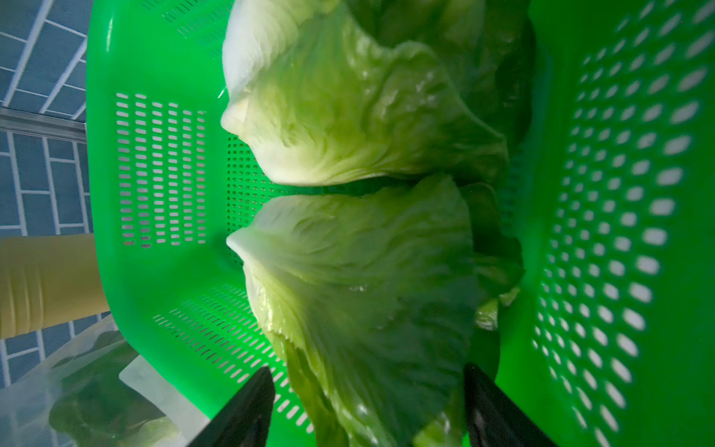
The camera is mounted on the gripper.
Is the spot at (354, 357) or the spot at (288, 116) the nearer one?
The spot at (354, 357)
Which is nearer to us in this shot, the spot at (297, 132) or the spot at (371, 103)?
The spot at (371, 103)
Estimate the camera's range to the spot at (582, 214).
About 10.9 cm
Estimate, in the real 3D scene, the distance from the spot at (288, 116) to the spot at (651, 313).
About 14.1 cm
